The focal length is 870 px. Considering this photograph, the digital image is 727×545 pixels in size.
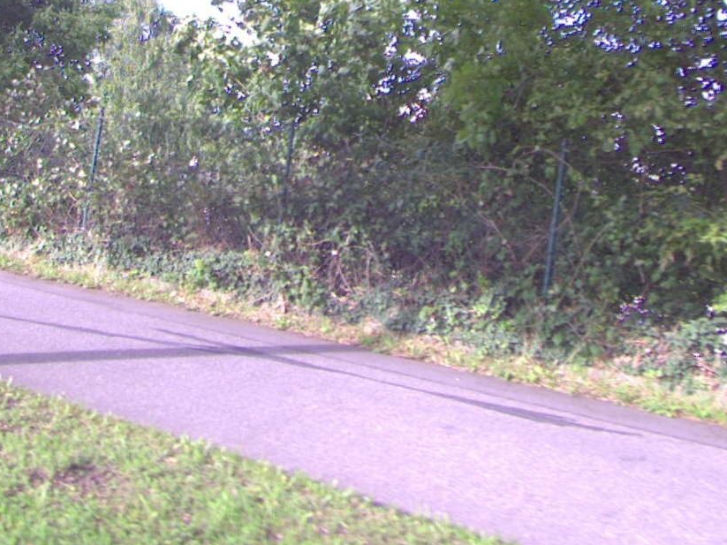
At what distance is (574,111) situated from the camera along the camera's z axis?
26.2 feet

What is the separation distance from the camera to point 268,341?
7.46 meters

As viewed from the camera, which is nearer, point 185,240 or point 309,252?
point 309,252

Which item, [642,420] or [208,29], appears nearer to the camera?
[642,420]

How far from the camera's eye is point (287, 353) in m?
7.09

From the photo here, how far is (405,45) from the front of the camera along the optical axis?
35.9 ft

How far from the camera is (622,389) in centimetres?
702

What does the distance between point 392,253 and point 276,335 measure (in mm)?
1753

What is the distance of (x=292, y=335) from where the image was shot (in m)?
7.85

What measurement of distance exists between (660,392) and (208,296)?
434 cm

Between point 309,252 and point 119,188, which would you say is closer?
point 309,252

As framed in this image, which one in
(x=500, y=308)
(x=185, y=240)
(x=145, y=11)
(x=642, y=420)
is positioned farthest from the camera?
(x=145, y=11)

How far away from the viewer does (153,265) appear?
9.26 metres

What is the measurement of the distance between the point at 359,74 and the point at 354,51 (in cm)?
154

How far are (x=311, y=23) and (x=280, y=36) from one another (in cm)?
137

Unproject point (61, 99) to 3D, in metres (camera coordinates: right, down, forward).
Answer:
(-4.48, -2.46, 12.45)

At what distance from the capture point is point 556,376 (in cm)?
721

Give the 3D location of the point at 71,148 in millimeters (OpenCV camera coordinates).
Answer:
(-4021, -1631, 11617)

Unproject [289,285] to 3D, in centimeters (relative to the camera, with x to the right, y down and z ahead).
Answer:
(-72, 12, 839)

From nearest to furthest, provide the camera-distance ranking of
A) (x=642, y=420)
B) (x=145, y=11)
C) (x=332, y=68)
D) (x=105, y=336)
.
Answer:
(x=642, y=420) → (x=105, y=336) → (x=332, y=68) → (x=145, y=11)

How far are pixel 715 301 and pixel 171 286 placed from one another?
5.16 m

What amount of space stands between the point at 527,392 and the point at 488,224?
1862 millimetres

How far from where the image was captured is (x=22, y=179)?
451 inches
